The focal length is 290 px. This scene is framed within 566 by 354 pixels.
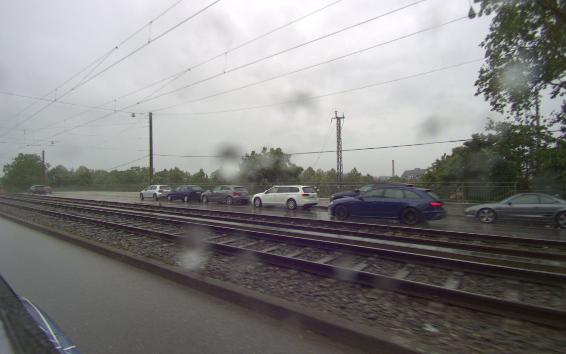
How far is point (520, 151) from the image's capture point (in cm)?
2209

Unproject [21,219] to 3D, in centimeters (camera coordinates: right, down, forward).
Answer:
(-1007, 165, 1155)

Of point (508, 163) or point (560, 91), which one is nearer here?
point (560, 91)

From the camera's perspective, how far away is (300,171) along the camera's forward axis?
3446cm

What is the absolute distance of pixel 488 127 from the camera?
21.8 meters

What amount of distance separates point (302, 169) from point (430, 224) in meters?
24.2

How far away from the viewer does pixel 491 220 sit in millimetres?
11558

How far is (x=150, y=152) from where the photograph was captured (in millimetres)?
42721

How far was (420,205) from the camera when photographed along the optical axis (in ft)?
34.8

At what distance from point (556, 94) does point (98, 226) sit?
22889 millimetres

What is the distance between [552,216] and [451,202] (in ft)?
13.0

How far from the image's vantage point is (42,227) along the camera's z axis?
9059 millimetres

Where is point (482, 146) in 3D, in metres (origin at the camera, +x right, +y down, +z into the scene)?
(12.58, -1.76, 18.12)

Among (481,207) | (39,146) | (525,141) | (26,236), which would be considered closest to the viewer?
(26,236)

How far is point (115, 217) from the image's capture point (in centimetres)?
1235

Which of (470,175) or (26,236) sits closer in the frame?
(26,236)

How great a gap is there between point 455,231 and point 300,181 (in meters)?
26.7

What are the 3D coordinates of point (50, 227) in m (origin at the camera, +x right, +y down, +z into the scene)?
(-6.89, 1.53, 8.90)

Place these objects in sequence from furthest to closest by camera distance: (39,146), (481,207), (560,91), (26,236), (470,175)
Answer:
(39,146)
(470,175)
(560,91)
(481,207)
(26,236)

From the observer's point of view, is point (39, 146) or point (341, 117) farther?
point (341, 117)

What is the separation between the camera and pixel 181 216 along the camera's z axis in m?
12.0

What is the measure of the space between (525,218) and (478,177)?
8.74 metres

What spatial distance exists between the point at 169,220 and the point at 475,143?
18.3 m
